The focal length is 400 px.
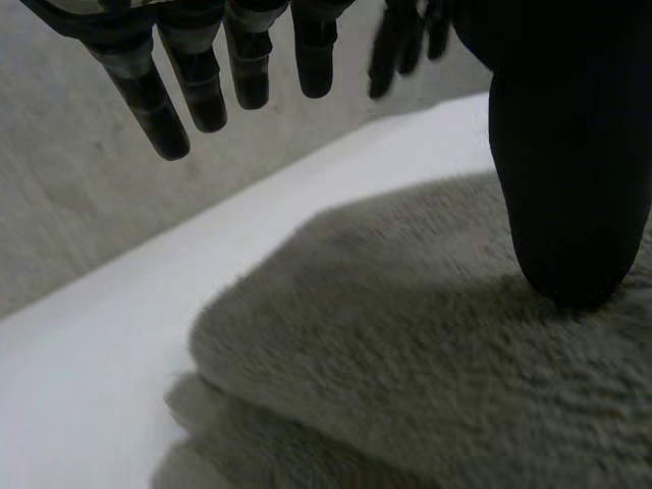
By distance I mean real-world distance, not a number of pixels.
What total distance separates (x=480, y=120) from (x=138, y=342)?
1.608ft

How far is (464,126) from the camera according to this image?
544 millimetres

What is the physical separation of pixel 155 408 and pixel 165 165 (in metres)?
0.48

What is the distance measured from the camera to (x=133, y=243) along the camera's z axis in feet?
1.98

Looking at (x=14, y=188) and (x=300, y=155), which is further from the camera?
(x=300, y=155)

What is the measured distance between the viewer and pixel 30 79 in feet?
1.65

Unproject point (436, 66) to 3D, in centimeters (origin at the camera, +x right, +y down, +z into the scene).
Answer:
(28.8, -47.7, 104.5)

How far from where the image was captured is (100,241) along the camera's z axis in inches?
22.53

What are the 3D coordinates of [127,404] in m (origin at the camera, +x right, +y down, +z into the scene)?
(-0.117, 0.092, 0.233)

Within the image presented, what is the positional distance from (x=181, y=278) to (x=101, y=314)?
0.279 ft

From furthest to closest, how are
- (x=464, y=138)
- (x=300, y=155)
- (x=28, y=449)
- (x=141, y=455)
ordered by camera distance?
1. (x=300, y=155)
2. (x=464, y=138)
3. (x=28, y=449)
4. (x=141, y=455)

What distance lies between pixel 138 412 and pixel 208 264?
0.640 ft

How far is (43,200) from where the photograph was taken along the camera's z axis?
52.4cm

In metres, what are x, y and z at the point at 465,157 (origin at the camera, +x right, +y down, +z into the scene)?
(0.147, -0.096, 0.425)

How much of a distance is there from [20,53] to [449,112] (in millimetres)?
613

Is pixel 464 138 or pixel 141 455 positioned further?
pixel 464 138

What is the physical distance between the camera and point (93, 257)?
0.57m

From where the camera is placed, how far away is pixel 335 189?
1.600 ft

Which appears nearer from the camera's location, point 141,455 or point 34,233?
point 141,455

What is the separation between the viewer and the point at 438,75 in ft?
3.46

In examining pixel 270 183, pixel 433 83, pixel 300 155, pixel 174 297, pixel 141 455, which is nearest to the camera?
pixel 141 455

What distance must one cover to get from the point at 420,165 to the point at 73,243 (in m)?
0.48

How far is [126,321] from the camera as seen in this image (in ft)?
1.14
